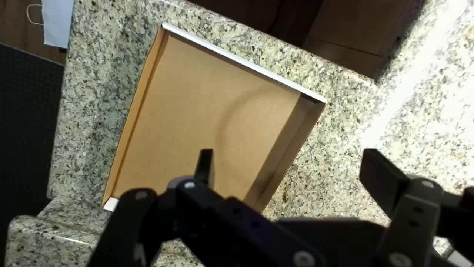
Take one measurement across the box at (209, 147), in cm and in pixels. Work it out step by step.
Real size: about 34.2 cm
Opposite edges: (129, 111), (281, 179)
Size in the image = sqrt((281 - 129)^2 + (179 - 111)^2) = 167 px
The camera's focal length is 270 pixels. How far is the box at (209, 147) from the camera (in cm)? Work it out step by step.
Depth = focal length * real size / size in the image = 270 * 34.2 / 167 = 55.3 cm
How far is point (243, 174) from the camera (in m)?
0.60
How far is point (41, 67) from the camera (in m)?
1.30
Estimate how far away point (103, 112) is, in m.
0.54
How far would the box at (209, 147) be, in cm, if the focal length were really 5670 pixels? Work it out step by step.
Depth = focal length * real size / size in the image = 5670 * 34.2 / 167 = 1161.2 cm
